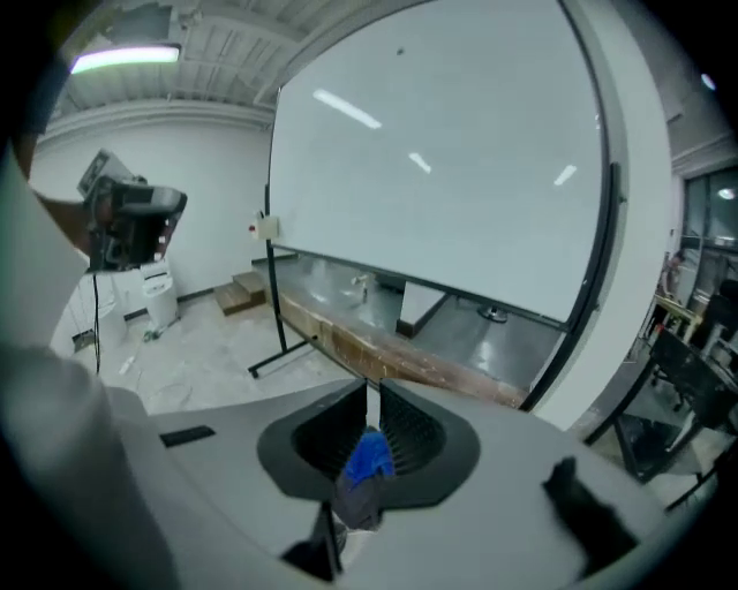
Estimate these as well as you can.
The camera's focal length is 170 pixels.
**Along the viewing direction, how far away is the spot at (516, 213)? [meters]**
about 0.24 m

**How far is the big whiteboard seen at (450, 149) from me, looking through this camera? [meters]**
about 0.27 m

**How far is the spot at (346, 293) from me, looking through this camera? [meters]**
about 1.71 m

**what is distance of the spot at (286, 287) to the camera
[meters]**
about 1.77 m

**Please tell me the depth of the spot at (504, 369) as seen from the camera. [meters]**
about 0.82 m

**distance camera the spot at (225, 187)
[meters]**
about 1.75 m

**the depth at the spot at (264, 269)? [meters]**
about 2.43 m

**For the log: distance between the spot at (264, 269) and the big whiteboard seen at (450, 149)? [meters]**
about 2.83 m

